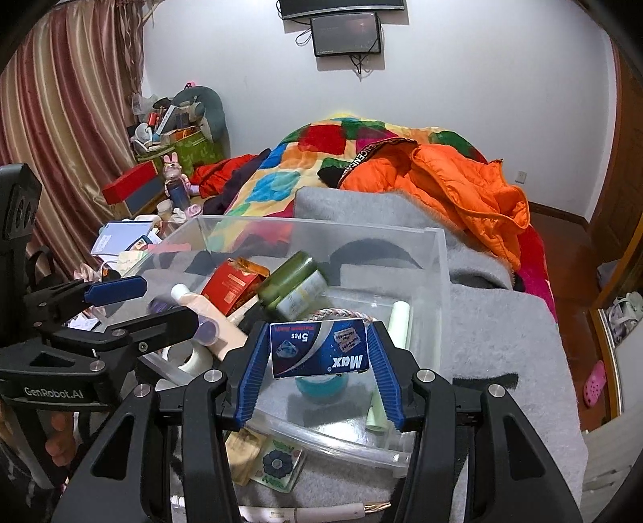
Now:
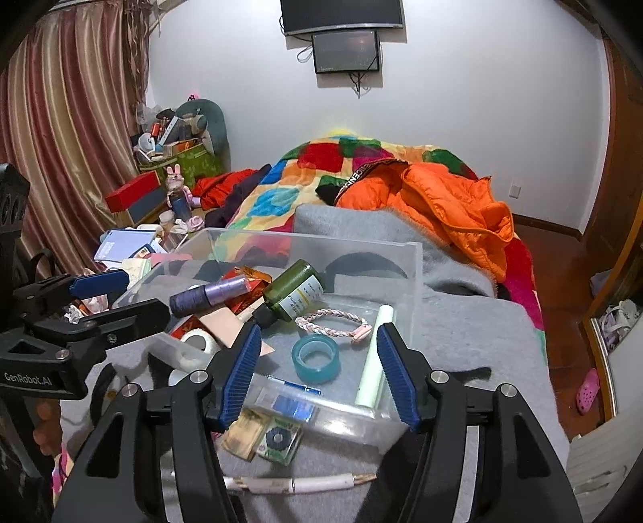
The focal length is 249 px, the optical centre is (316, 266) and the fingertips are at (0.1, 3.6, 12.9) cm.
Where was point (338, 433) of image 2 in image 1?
[346, 455]
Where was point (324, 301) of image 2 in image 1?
[328, 296]
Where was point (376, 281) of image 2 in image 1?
[387, 272]
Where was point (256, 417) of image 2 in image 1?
[251, 438]
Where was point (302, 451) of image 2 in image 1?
[305, 476]
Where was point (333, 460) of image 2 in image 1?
[341, 487]
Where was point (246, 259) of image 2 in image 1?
[243, 248]
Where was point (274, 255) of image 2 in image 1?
[273, 243]
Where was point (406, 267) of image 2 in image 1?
[421, 256]
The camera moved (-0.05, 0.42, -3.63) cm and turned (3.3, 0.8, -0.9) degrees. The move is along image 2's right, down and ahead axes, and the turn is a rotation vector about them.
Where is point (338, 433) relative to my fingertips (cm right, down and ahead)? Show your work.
Same point in image 1: (346, 455)
Lens distortion: too large to triangulate
Depth by eye ≈ 14.8 cm
Right of the camera ≈ 1.6 cm
Down from the camera ≈ 11.9 cm
From the fingertips = (right, down, depth) - fingertips = (1.6, 11.9, 14.8) - (0.1, 3.6, 12.9) = (1.5, 8.3, 1.9) cm
Would closing now pinch that exact spot? no
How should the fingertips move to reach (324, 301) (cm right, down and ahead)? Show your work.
Same point in image 1: (328, 296)
Lens distortion: small
Corrected for the turn = (328, 296) rotated by (-3.3, -0.8, 0.9) degrees = (324, 311)
Parallax in y = 311 - 301 = 10 px
Pixels from centre = 311 - 266 = 45 px
Depth = (focal length * move down - pixels from centre * move ahead) / parallax = (249 * 0.42 - 45 * (-3.63)) / 10 = (104.58 - (-163.35)) / 10 = 267.93 / 10 = 26.8 cm
Right of the camera = (x - centre x) * depth / focal length = (324 - 316) * 26.8 / 249 = 0.9 cm
Down from the camera = (y - centre y) * depth / focal length = (301 - 266) * 26.8 / 249 = 3.8 cm
From the fingertips = (right, down, depth) - fingertips = (0.9, 3.8, 26.8) - (0.1, 3.6, 12.9) = (0.8, 0.2, 13.9) cm
Would closing now pinch that exact spot? no
